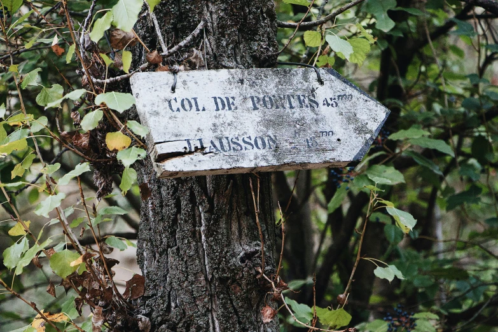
### Looking at the picture, what's the actual width of the berry cluster at <400, 320>? Report lengths in cm.
5

### Please report the distance between the lens and the thin twig at <150, 65>. Report lengths in cm.
96

